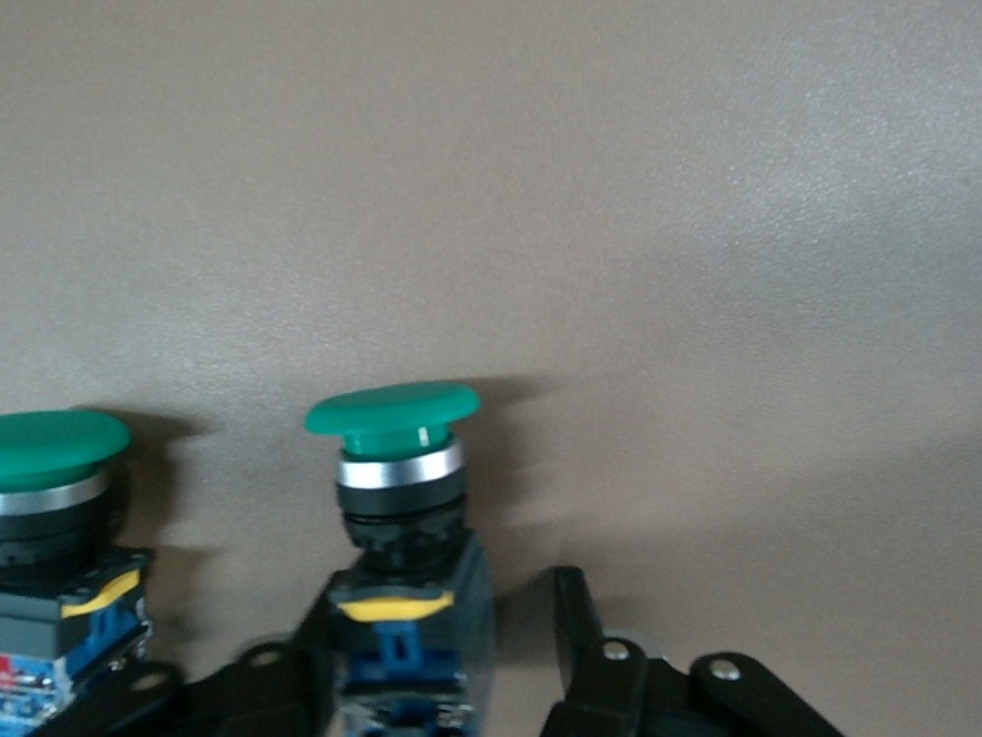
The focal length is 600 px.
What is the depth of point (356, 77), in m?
0.15
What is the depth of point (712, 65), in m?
0.14
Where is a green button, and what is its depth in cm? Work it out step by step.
Position in the image: (390, 423)
Edges: (324, 434), (475, 409)
Size in the image = √((475 - 324)² + (434 - 409)²) = 153 px
True size ≈ 3.3 cm
Distance = focal length × true size / size in the image = 600 × 3.3 / 153 = 12.9 cm
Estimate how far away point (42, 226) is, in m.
0.16
